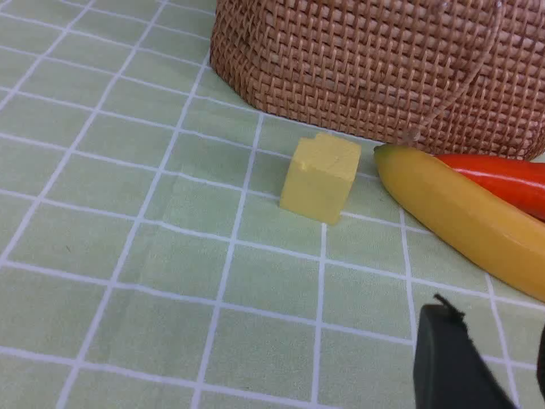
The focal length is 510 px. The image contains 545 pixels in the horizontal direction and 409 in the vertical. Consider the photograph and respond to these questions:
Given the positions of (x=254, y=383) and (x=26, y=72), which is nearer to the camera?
(x=254, y=383)

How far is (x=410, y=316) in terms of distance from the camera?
0.830ft

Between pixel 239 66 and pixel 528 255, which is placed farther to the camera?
pixel 239 66

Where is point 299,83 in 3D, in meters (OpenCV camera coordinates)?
(0.017, -0.074, 0.313)

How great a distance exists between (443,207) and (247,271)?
0.374ft

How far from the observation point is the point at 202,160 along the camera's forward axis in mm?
300

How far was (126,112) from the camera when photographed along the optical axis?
31.5 centimetres

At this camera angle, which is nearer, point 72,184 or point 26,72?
point 72,184

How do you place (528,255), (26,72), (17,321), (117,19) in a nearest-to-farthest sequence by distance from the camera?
(17,321) → (528,255) → (26,72) → (117,19)

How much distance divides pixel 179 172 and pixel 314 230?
0.267ft

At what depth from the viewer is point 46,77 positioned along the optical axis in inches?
12.55

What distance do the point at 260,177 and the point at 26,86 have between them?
5.68 inches

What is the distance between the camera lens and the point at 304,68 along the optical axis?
30.7cm

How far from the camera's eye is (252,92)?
0.335 m

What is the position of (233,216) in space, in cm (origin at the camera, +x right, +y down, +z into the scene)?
(-2.1, 0.6, 27.3)

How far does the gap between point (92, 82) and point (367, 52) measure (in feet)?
0.556

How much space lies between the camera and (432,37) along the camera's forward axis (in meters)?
0.283

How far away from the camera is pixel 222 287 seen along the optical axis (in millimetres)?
238

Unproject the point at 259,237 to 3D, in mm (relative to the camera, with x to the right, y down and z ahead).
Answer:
(-7, 17, 267)

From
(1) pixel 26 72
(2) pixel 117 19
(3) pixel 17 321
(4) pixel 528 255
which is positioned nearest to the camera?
(3) pixel 17 321

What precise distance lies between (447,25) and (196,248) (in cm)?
18.0

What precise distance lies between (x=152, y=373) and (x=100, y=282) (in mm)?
48

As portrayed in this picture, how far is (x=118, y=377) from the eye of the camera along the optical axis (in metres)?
0.197
